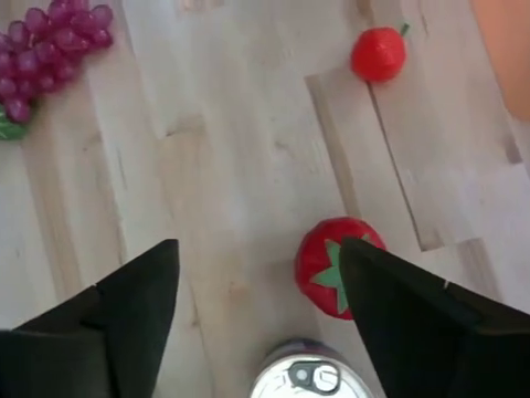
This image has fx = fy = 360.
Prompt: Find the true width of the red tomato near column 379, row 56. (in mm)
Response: 37

